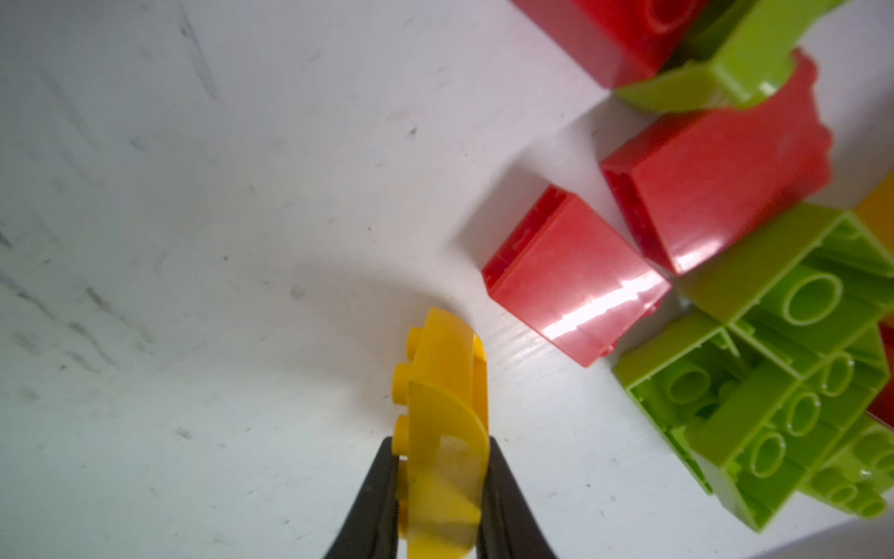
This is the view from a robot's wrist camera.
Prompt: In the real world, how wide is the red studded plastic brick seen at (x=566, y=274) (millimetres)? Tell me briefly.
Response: Close to 40 millimeters.

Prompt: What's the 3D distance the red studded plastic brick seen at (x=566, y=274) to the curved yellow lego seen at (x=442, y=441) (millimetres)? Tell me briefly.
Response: Roughly 49 millimeters in a straight line.

